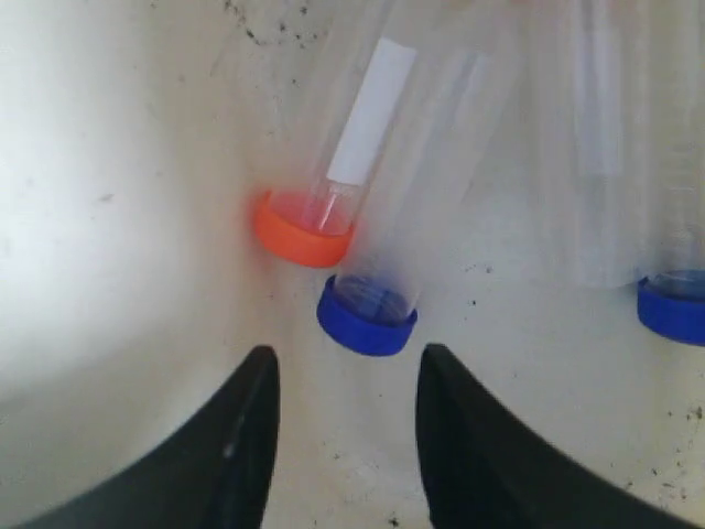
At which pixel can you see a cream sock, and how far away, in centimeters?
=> No cream sock in this image
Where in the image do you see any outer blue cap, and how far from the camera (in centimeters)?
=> x=672, y=310, 16.5 centimeters
